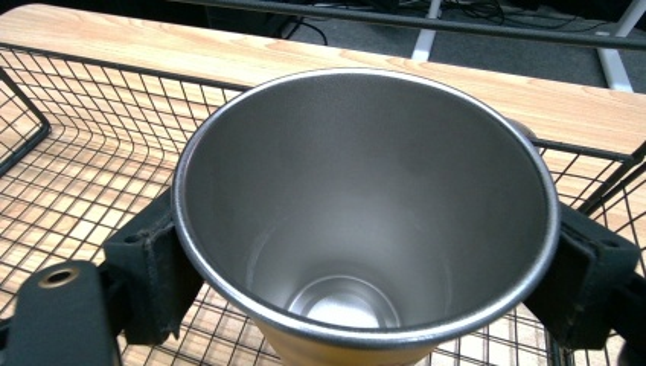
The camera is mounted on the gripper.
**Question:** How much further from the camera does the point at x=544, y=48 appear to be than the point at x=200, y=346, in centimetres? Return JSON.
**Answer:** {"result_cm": 125.5}

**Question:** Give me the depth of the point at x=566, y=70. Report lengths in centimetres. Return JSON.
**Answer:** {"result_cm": 131.7}

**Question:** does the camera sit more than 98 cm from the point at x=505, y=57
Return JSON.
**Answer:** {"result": true}

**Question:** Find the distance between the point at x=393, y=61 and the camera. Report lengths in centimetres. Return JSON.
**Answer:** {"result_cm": 30.7}

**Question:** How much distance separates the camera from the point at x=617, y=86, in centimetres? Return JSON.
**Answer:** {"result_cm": 119.2}

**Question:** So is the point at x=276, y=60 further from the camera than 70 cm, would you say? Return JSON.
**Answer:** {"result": false}

